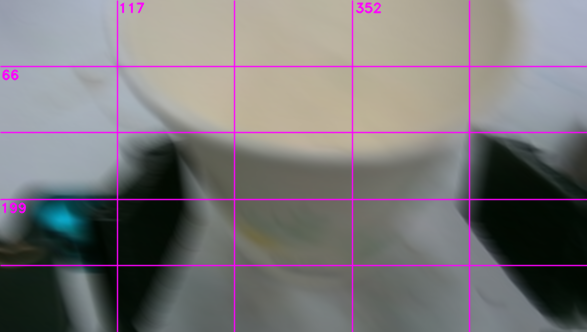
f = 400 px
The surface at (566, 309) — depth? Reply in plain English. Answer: I'd say 2.8 inches.
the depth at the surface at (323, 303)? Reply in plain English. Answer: Close to 4.6 inches.
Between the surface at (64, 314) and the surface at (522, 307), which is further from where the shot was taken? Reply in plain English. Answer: I think the surface at (522, 307).
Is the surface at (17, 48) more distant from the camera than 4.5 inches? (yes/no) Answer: Yes.
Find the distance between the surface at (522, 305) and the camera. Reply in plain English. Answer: Somewhere near 4.6 inches.
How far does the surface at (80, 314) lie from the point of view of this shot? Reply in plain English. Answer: Depth: 4.6 inches.
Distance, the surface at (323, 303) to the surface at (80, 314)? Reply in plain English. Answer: My estimate is 2.9 inches.
